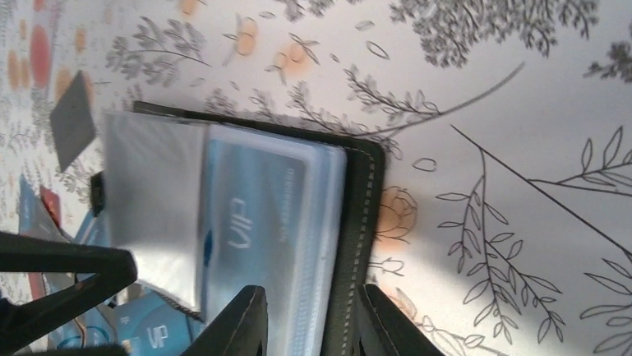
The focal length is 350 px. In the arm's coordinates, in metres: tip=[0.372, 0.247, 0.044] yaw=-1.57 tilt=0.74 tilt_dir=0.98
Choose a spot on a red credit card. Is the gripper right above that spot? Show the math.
Red credit card: pixel (48, 196)
Spot straight below the gripper: (367, 275)
Error right in the image ≈ -0.336 m
Error up in the image ≈ 0.006 m
Image right, in the arm's axes = (cos(yaw), sin(yaw)) = (cos(-1.57), sin(-1.57)) = (0.001, -1.000)
Image up, in the arm's axes = (-sin(yaw), cos(yaw)) = (1.000, 0.001)
Move = error right · image right + error up · image up = -0.336 · (0.001, -1.000) + 0.006 · (1.000, 0.001) = (0.006, 0.336) m
Goal = tip + move = (0.372, 0.247) + (0.006, 0.336) = (0.378, 0.583) m
Distance to move = √(0.006² + 0.336²) = 0.336 m
Lined up (within 0.02 m)? 0.336 ≥ 0.02, so no
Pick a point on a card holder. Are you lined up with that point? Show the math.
Card holder: pixel (366, 155)
Spot straight below the gripper: (367, 275)
Error right in the image ≈ 0.001 m
Error up in the image ≈ 0.040 m
Image right, in the arm's axes = (cos(yaw), sin(yaw)) = (cos(-1.57), sin(-1.57)) = (0.001, -1.000)
Image up, in the arm's axes = (-sin(yaw), cos(yaw)) = (1.000, 0.001)
Move = error right · image right + error up · image up = 0.001 · (0.001, -1.000) + 0.040 · (1.000, 0.001) = (0.040, -0.001) m
Goal = tip + move = (0.372, 0.247) + (0.040, -0.001) = (0.412, 0.246) m
Distance to move = √(0.040² + (-0.001)²) = 0.040 m
Lined up (within 0.02 m)? 0.040 ≥ 0.02, so no
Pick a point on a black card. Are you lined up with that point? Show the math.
Black card: pixel (72, 127)
Spot straight below the gripper: (367, 275)
Error right in the image ≈ -0.260 m
Error up in the image ≈ 0.066 m
Image right, in the arm's axes = (cos(yaw), sin(yaw)) = (cos(-1.57), sin(-1.57)) = (0.001, -1.000)
Image up, in the arm's axes = (-sin(yaw), cos(yaw)) = (1.000, 0.001)
Move = error right · image right + error up · image up = -0.260 · (0.001, -1.000) + 0.066 · (1.000, 0.001) = (0.066, 0.260) m
Goal = tip + move = (0.372, 0.247) + (0.066, 0.260) = (0.438, 0.507) m
Distance to move = √(0.066² + 0.260²) = 0.268 m
Lined up (within 0.02 m)? 0.268 ≥ 0.02, so no
